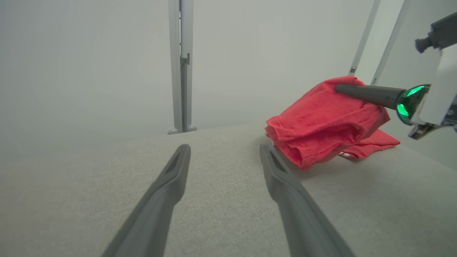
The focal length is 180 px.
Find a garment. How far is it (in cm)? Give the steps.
Location: (324, 124)
Edges: (283, 153), (358, 99)
Apparent span = √((358 - 283)² + (153 - 99)²) = 92 px
Actual span ≈ 13.0 cm
Distance = focal length · actual span / apparent span = 180 · 13.0 / 92 = 25.4 cm
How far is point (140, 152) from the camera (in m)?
0.297
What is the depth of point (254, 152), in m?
0.313
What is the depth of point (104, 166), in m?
0.252
